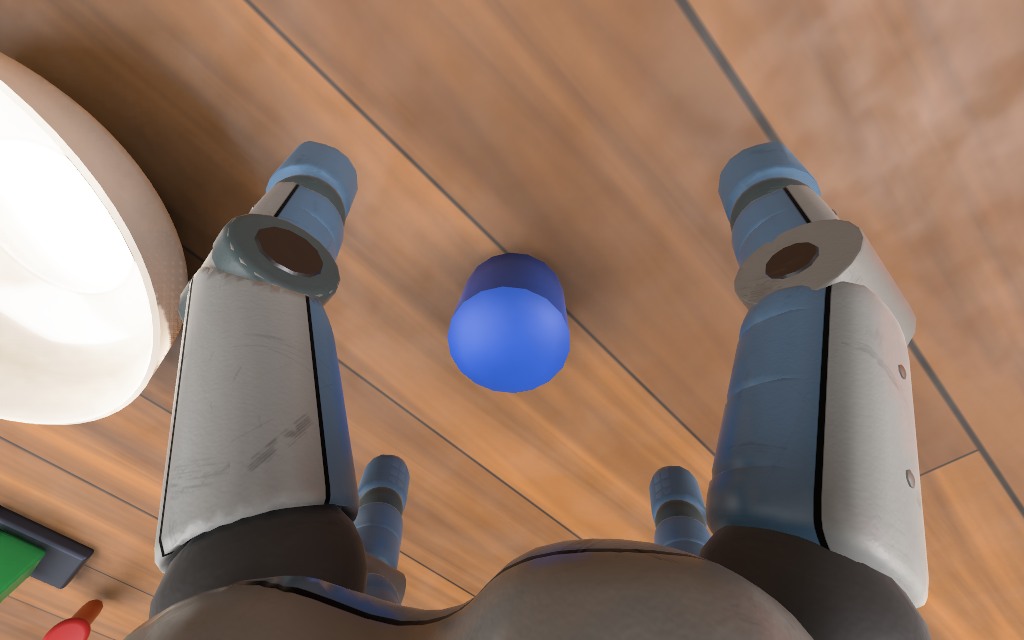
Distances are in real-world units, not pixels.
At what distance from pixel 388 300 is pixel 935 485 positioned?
0.365 metres

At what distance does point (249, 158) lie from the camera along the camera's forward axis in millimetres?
188

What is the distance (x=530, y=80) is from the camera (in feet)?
0.548

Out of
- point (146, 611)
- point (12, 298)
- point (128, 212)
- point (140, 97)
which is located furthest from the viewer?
point (146, 611)

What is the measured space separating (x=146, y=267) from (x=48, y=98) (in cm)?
6.5

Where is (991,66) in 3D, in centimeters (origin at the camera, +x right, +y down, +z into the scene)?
(18.9, -10.0, 15.6)

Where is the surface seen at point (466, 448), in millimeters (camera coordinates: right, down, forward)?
(-30, 86, 266)

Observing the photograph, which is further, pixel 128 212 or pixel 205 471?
pixel 128 212

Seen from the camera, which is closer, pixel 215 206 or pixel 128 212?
pixel 128 212

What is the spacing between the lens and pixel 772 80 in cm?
16.2

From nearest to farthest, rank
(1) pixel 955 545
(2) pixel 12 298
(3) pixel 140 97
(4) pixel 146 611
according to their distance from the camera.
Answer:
(3) pixel 140 97 < (2) pixel 12 298 < (1) pixel 955 545 < (4) pixel 146 611

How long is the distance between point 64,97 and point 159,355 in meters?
0.105

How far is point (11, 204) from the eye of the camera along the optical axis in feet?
0.648

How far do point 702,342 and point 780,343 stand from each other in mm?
172

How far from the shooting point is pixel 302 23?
6.39 inches

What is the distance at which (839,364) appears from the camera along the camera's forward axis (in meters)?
0.053

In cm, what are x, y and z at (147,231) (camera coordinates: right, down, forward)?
(-14.7, -3.6, 16.0)

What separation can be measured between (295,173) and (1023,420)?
0.389 meters

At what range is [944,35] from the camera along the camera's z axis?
0.153 meters

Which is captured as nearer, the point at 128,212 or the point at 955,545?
the point at 128,212

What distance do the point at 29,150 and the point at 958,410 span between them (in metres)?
0.503

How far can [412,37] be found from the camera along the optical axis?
0.533 ft

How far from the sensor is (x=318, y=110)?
177mm
